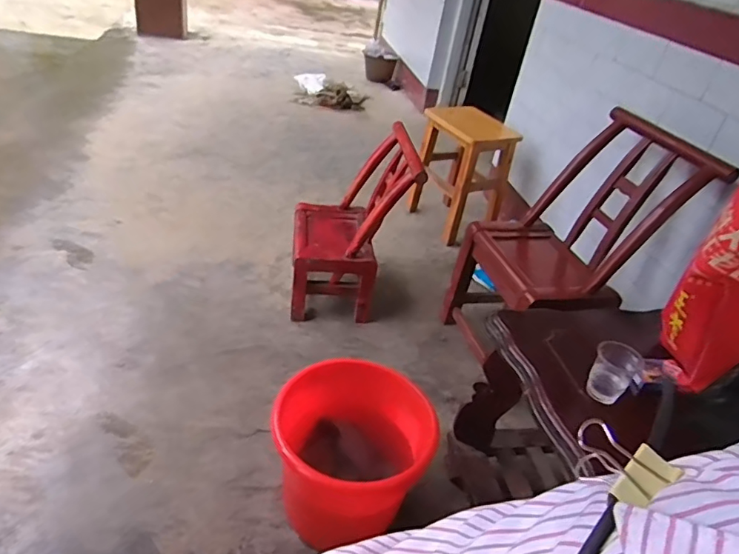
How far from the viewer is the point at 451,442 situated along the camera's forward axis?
1156 millimetres

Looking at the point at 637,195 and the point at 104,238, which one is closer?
the point at 637,195

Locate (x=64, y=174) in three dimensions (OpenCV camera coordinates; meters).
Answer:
(-1.199, -0.404, 2.065)

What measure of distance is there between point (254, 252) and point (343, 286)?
44.4 cm

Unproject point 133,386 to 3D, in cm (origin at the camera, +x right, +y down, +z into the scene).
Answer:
(-58.2, 27.1, 129.1)

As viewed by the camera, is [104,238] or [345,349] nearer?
[345,349]

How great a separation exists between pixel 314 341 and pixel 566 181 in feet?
2.780

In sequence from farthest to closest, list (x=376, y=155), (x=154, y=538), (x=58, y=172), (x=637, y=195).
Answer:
(x=58, y=172) > (x=376, y=155) > (x=637, y=195) > (x=154, y=538)

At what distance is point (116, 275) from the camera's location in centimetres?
166.4

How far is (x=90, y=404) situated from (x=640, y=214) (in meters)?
1.448

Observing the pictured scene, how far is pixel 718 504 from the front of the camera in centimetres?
16.5

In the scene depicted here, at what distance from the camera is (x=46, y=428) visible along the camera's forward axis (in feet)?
3.785

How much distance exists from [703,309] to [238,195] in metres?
1.637

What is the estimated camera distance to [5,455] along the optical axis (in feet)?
3.573

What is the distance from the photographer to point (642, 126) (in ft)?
3.817

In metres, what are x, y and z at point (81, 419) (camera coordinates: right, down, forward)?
(-0.651, 0.322, 1.184)

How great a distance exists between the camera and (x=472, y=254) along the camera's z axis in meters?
1.406

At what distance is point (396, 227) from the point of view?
7.019ft

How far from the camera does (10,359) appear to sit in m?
1.313

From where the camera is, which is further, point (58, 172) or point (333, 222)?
point (58, 172)

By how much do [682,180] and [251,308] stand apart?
1.174 meters

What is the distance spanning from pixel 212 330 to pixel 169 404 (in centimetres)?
27.1

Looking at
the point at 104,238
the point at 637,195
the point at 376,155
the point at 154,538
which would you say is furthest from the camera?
the point at 104,238
